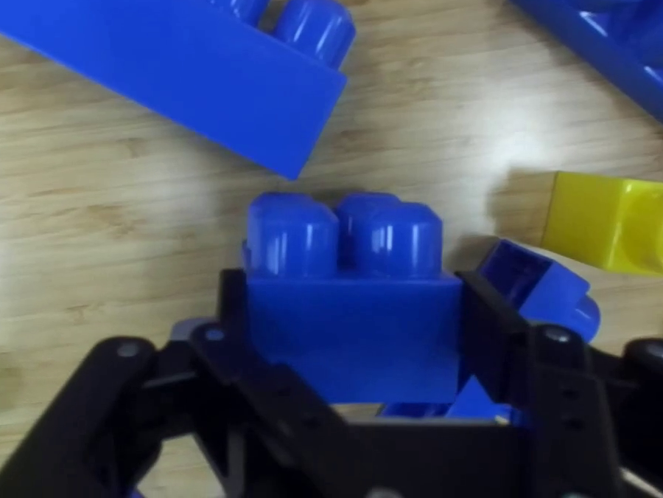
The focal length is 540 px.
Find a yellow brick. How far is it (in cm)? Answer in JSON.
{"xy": [632, 226], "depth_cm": 17.6}
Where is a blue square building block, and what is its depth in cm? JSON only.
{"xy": [353, 297], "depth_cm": 14.8}
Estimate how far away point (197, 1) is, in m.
0.17
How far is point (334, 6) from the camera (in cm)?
17.1
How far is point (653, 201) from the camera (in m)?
0.17
